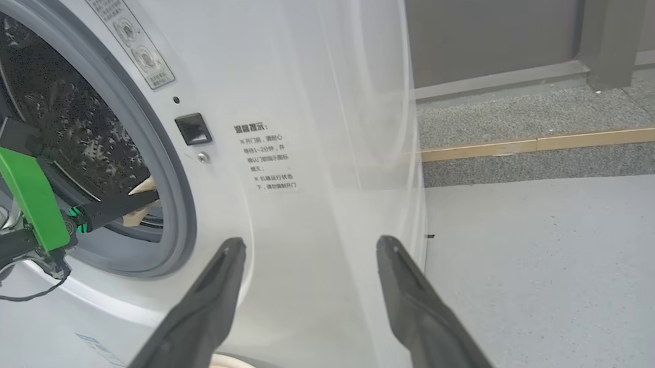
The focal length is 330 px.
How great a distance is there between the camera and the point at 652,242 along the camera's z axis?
61.5 centimetres

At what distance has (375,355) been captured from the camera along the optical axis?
0.990 feet

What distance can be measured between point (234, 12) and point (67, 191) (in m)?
0.435

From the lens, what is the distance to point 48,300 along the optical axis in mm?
500

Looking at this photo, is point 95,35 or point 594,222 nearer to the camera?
point 95,35

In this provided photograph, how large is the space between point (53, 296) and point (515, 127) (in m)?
1.020

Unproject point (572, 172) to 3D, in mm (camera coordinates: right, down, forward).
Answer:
(586, -28, 812)

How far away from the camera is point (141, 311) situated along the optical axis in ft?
1.416

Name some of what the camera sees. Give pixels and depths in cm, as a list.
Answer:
- wood-edged carpet strip (555,109): 87.3 cm
- speckled pale grey floor (588,280): 58.3 cm
- washing machine (326,226): 22.8 cm

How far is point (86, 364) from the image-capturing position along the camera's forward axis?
70.0cm

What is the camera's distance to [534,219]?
0.737 metres

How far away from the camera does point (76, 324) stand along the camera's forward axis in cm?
52.8

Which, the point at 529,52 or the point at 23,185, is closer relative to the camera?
the point at 23,185

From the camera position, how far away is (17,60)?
392 mm

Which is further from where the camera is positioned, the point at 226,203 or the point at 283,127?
the point at 226,203

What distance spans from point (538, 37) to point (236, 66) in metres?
1.056

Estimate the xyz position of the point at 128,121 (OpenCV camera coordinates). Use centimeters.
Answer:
(-15.1, -4.8, 24.3)

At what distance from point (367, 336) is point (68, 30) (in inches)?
12.84
